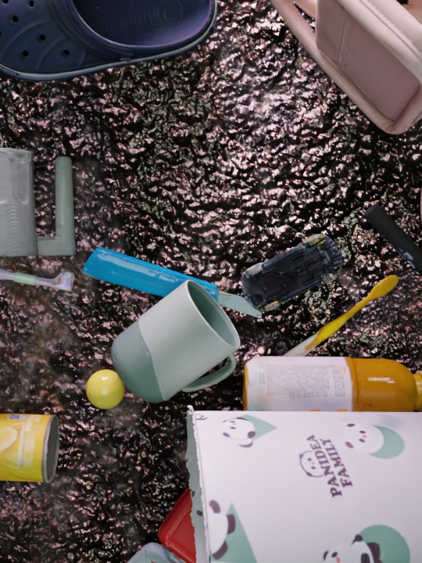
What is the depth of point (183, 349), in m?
0.670
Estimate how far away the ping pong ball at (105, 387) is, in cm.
73.8
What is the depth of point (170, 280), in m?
0.728
